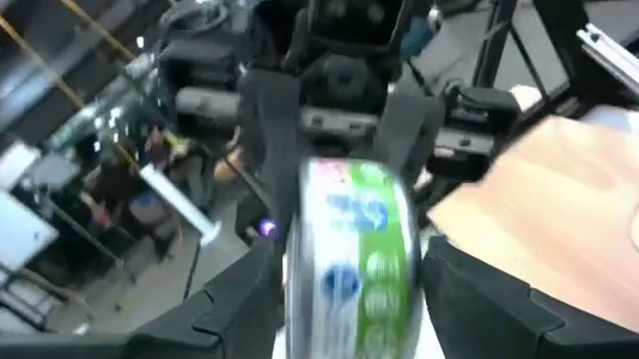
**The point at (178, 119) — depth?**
21.6 centimeters

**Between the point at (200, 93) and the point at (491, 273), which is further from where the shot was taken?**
the point at (200, 93)

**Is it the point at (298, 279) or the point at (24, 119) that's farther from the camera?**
the point at (24, 119)

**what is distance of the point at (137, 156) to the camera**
401.4 centimeters

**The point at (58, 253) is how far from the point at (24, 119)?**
158.1 centimeters

